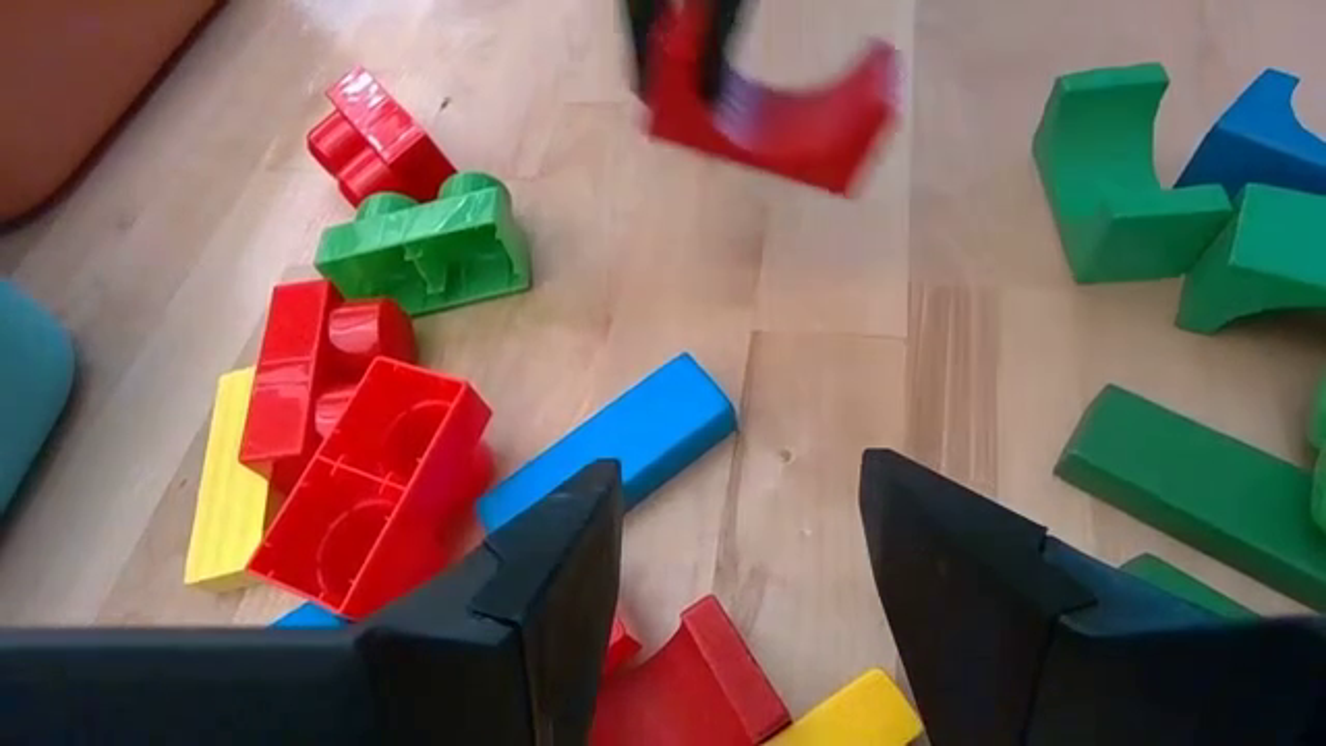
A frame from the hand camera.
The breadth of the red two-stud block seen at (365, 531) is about 4.4 centimetres.
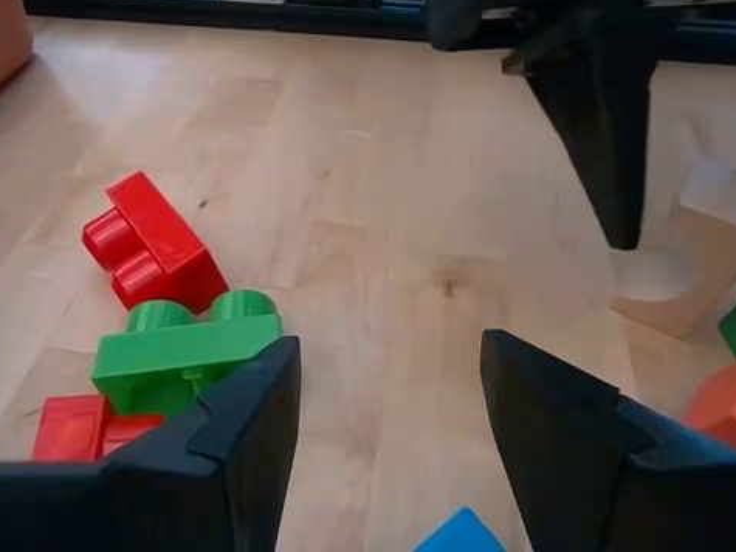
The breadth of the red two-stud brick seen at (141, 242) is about 3.7 centimetres.
